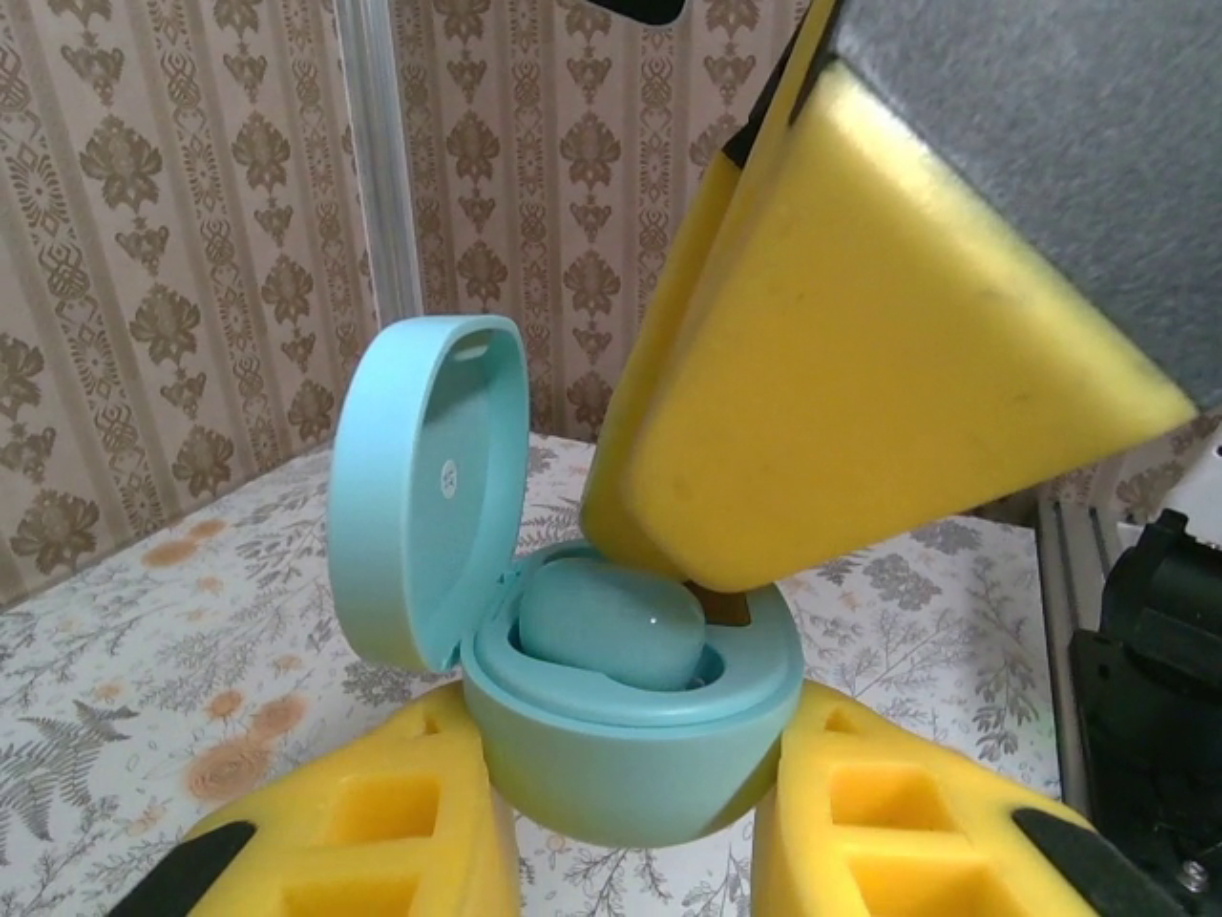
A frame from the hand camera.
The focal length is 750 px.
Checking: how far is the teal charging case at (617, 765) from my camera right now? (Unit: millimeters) 76 mm
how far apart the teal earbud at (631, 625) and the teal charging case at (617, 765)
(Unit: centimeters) 1.5 cm
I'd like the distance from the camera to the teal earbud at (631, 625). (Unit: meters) 0.084 m
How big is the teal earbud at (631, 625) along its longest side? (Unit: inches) 0.9 in
